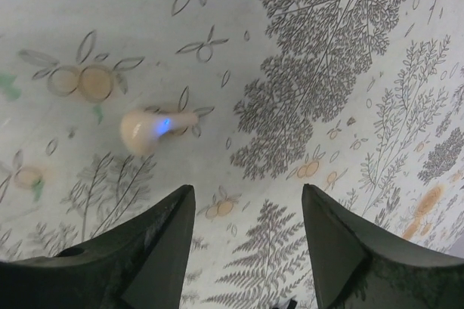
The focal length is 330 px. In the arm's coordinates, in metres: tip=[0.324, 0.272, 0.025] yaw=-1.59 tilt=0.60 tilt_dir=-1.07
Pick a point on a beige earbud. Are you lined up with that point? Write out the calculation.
Beige earbud: pixel (145, 125)
Spot straight below the gripper: (226, 166)
Gap right in the image ≈ -0.035 m
Gap up in the image ≈ 0.034 m
Image right, in the arm's axes = (cos(yaw), sin(yaw)) = (cos(-1.59), sin(-1.59)) = (-0.019, -1.000)
Image up, in the arm's axes = (-sin(yaw), cos(yaw)) = (1.000, -0.019)
Move = gap right * image right + gap up * image up = -0.035 * (-0.019, -1.000) + 0.034 * (1.000, -0.019) = (0.035, 0.034) m
Target = tip + move = (0.324, 0.272) + (0.035, 0.034) = (0.359, 0.306) m
Length of the move = sqrt(0.035^2 + 0.034^2) = 0.049 m
Lined up (within 0.02 m)? 0.049 >= 0.02, so no
